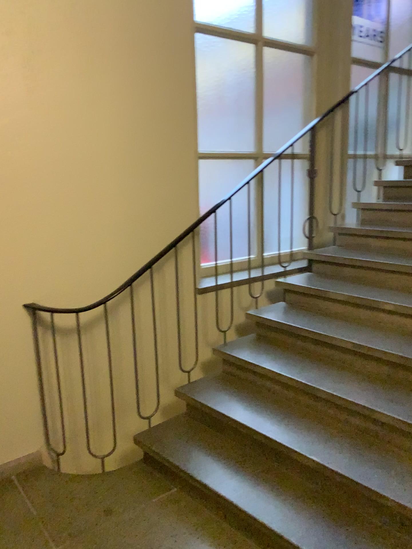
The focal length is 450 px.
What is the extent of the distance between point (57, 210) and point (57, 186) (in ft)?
0.41

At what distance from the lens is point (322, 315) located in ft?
9.60

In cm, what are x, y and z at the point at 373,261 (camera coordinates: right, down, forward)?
(117, -5, 316)

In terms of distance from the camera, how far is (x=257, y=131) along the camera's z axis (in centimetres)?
350

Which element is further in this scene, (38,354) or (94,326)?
(94,326)

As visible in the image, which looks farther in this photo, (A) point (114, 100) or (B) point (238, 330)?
(B) point (238, 330)

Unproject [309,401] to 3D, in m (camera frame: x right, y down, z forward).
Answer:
(0.54, 0.69, 2.36)

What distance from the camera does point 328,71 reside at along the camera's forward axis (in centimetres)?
380

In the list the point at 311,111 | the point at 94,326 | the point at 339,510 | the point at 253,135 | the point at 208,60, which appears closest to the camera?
the point at 339,510

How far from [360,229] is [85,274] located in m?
2.13

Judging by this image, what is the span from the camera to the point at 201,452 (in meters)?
2.31

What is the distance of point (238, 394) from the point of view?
258cm

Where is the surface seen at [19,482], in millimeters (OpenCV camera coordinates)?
(-951, 1097, 2326)

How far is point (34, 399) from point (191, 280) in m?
1.20

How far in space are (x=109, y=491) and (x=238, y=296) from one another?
5.14 ft

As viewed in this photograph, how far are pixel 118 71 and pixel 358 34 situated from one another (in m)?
2.65

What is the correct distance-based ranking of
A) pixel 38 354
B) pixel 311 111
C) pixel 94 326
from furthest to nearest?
pixel 311 111, pixel 94 326, pixel 38 354

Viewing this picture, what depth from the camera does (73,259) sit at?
2506 millimetres

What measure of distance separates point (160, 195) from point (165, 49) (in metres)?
0.85

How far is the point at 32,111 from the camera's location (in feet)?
7.41

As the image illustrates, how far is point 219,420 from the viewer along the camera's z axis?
8.00 ft

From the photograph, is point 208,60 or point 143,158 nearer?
point 143,158

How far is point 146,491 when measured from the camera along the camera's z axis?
2.26 m
